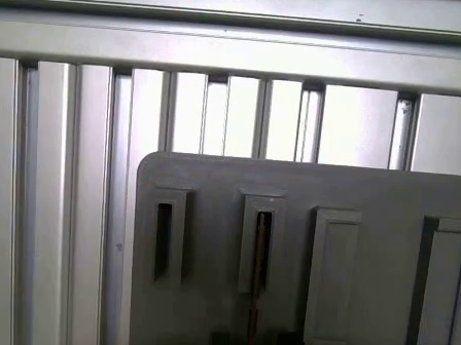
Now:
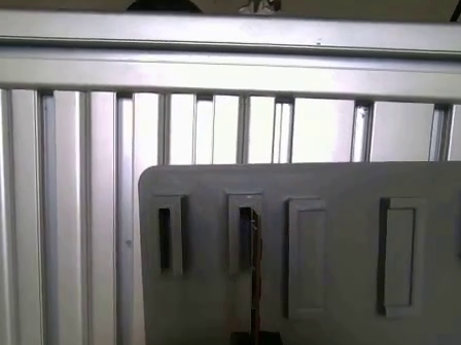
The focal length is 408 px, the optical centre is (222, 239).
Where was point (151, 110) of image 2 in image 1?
[154, 90]
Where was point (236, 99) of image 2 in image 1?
[255, 82]
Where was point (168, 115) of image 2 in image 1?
[173, 97]
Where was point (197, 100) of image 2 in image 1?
[208, 81]
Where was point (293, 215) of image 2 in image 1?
[321, 226]
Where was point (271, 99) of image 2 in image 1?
[297, 84]
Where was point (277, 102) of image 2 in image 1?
[304, 88]
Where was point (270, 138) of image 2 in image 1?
[293, 130]
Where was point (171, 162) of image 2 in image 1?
[174, 153]
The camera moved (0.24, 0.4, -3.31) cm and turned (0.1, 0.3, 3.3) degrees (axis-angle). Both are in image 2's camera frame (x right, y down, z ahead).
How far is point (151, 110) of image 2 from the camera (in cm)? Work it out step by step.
Match in image 1: (154, 90)
Lens distortion: small
With the camera's turn undone = (154, 90) rotated by (-0.1, -0.3, -3.3) degrees = (143, 95)
Shift in y = 95 − 110 = -15 px
Pixels from centre = 95 − 239 = -144 px
Depth = (focal length × move down − pixels from centre × move ahead) / shift = (408 × 0.4 − (-144) × (-3.31)) / (-15) = (163.2 − 476.64) / (-15) = -313.44 / (-15) = 20.9 cm
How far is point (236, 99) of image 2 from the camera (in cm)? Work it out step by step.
Match in image 1: (255, 82)
Lens distortion: small
With the camera's turn undone = (255, 82) rotated by (-0.1, -0.3, -3.3) degrees = (244, 81)
Shift in y = 81 − 99 = -18 px
Pixels from centre = 81 − 239 = -158 px
Depth = (focal length × move down − pixels from centre × move ahead) / shift = (408 × 0.4 − (-158) × (-3.31)) / (-18) = (163.2 − 522.98) / (-18) = -359.78 / (-18) = 20.0 cm
